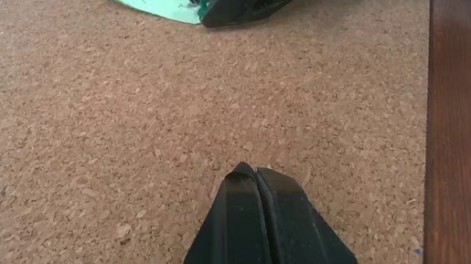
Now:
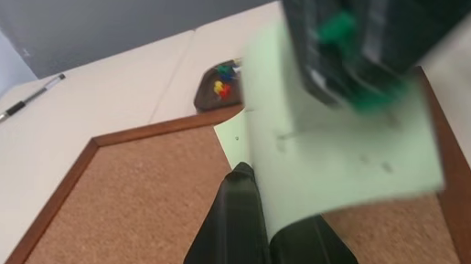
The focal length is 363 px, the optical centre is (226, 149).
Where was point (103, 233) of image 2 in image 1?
[31, 26]
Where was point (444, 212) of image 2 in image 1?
[429, 95]
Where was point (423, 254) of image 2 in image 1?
[387, 126]
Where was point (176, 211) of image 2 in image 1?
[123, 25]
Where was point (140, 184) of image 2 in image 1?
out of view
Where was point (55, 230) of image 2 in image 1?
out of view
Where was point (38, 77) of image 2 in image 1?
out of view
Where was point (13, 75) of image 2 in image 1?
out of view
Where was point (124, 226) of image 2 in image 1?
[58, 24]
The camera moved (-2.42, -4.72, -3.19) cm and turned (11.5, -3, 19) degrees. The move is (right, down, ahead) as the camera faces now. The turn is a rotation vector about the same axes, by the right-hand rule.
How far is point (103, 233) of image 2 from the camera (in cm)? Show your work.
In image 1: (31, 26)
Lens distortion: small
Corrected for the turn = (31, 26) rotated by (-11.5, 3, -19) degrees = (44, 166)
Parallax in y = 166 - 233 = -67 px
Pixels from centre = 166 - 149 = 17 px
Depth = (focal length × move down - pixels from centre × move ahead) / parallax = (363 × (-4.72) - 17 × (-3.19)) / (-67) = (-1713.36 - (-54.23)) / (-67) = -1659.13 / (-67) = 24.8 cm
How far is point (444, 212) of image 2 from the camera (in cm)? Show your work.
In image 1: (429, 95)
Lens distortion: small
Corrected for the turn = (429, 95) rotated by (-11.5, 3, -19) degrees = (431, 100)
Parallax in y = 100 - 212 = -112 px
Pixels from centre = 100 - 149 = -49 px
Depth = (focal length × move down - pixels from centre × move ahead) / parallax = (363 × (-4.72) - (-49) × (-3.19)) / (-112) = (-1713.36 - 156.31) / (-112) = -1869.67 / (-112) = 16.7 cm
